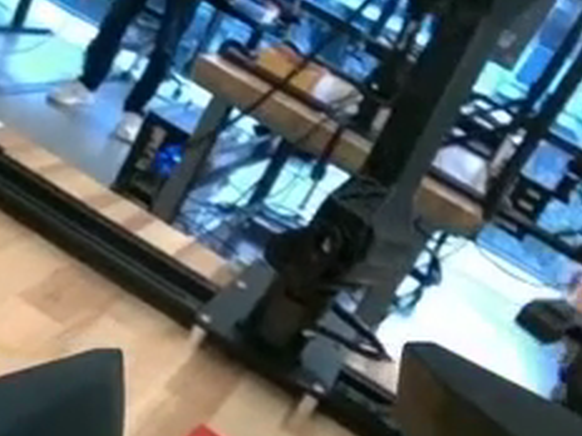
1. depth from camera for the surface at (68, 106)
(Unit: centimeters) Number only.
418.0
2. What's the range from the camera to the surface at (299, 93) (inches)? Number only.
86.3
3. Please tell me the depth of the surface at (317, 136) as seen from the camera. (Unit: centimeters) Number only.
207.4
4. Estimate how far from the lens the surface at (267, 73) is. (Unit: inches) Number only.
88.0
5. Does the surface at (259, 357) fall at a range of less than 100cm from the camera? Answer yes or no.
Yes
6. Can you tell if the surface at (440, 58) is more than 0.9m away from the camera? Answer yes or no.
No
